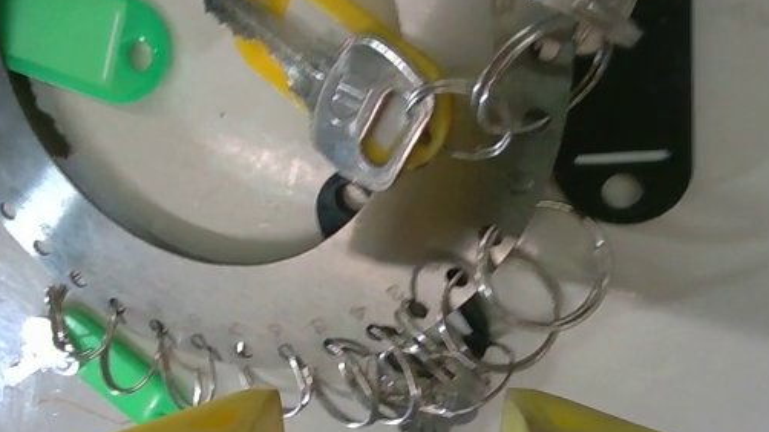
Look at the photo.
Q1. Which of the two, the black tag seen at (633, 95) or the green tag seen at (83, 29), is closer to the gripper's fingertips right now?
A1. the black tag

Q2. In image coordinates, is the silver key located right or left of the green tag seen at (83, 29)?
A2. right

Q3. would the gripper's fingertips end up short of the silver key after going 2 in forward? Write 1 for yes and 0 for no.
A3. 0

